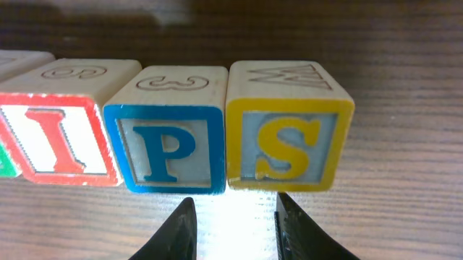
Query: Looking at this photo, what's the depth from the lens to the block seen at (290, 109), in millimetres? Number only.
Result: 55
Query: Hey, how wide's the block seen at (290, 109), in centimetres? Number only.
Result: 2.9
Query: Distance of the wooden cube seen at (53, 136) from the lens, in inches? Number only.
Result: 2.4
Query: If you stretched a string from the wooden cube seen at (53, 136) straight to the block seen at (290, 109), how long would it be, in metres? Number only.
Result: 0.061
